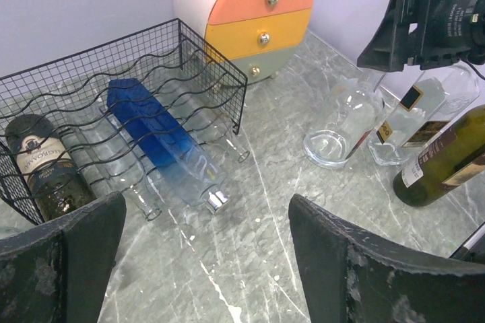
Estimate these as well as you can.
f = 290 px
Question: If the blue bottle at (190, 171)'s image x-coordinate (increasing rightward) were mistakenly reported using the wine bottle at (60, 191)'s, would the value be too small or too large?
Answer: too small

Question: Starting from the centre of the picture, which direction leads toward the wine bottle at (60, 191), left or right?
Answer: left

